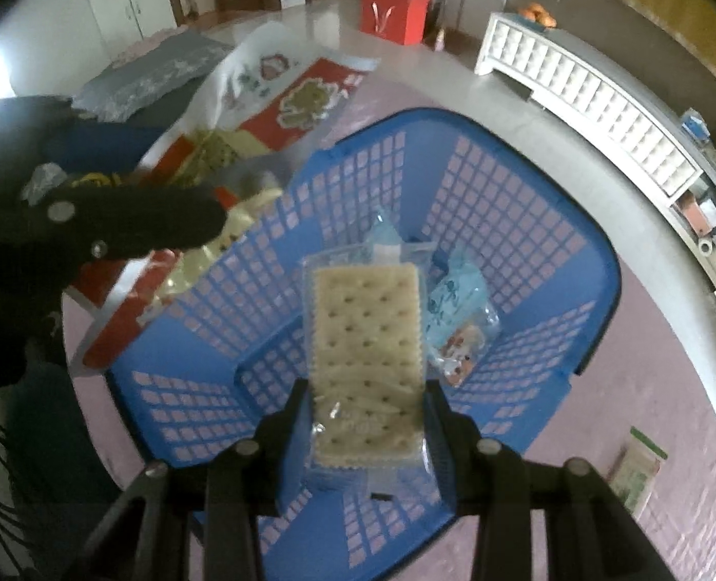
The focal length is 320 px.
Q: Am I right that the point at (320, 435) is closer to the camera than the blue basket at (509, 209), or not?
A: yes
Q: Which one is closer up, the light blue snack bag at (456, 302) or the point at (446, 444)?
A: the point at (446, 444)
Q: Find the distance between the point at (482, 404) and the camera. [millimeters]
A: about 164mm
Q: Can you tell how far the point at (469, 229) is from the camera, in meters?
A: about 0.237m
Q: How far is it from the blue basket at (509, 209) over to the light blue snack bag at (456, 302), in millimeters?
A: about 80mm
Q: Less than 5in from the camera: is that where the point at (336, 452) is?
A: yes
